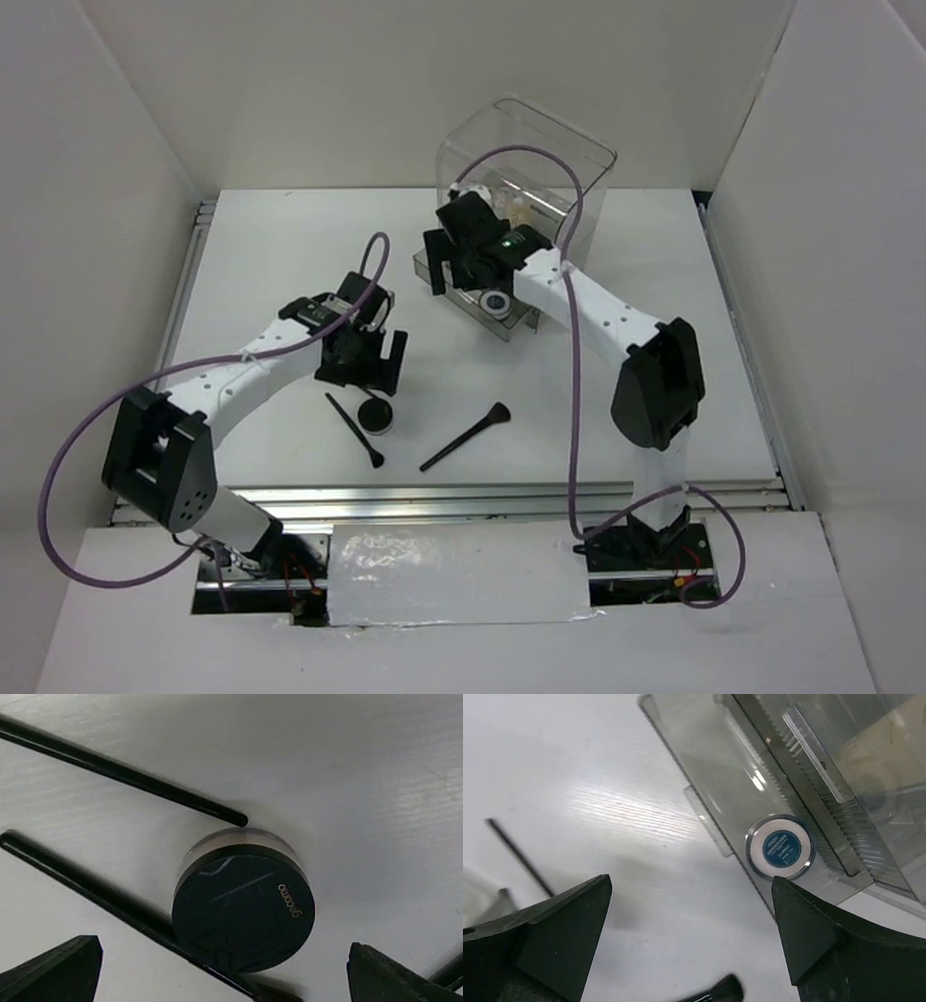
[request] distance left right from fingers to the thin black brush near x=134, y=925 in m? Round it. Number only. Positive means right.
[reply] -0.04
[request] The thin black brush near x=134, y=925 — how far ahead of the fingertips along the approach axis in m? Round it. Number only.
[reply] 0.05
